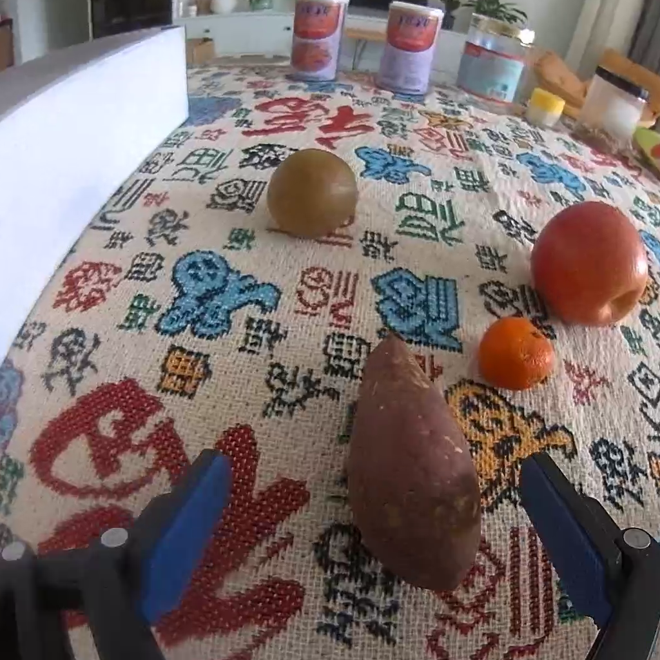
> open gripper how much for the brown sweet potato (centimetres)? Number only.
4
